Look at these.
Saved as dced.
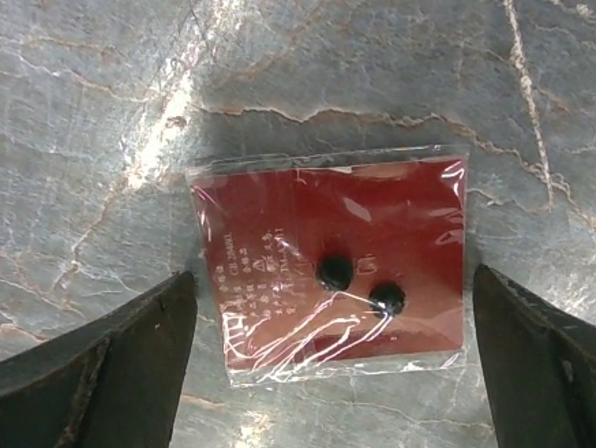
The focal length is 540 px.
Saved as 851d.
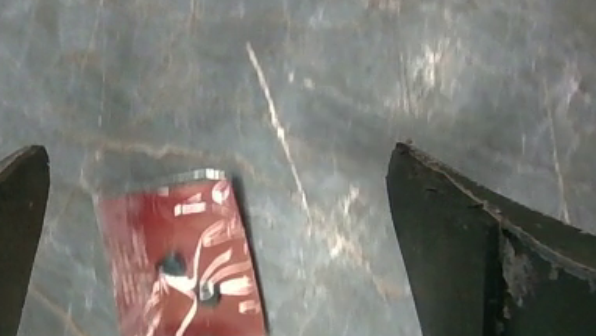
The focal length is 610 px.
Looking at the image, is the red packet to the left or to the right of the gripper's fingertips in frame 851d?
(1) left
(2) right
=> 1
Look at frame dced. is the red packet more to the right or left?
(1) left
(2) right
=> 2
